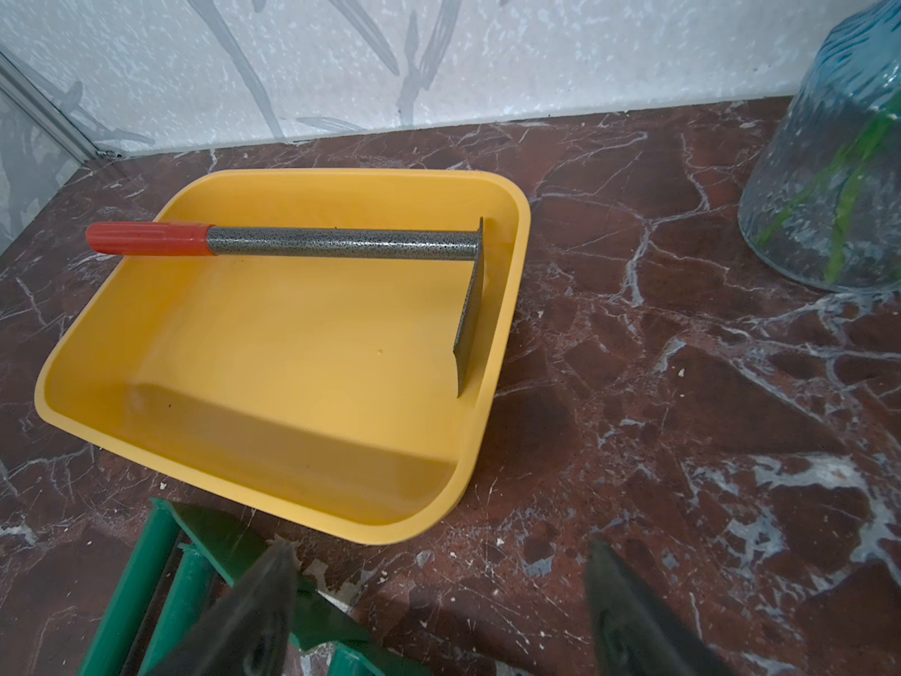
gripper move toward the red grip @ (112, 238) ... Left by 27.6 centimeters, then up by 1.7 centimeters, then forward by 25.8 centimeters
estimated depth of the shallow yellow plastic storage box @ (263, 376) ... 33.3 centimeters
sideways offset of the shallow yellow plastic storage box @ (263, 376) from fingertips ... Left by 15.4 centimeters
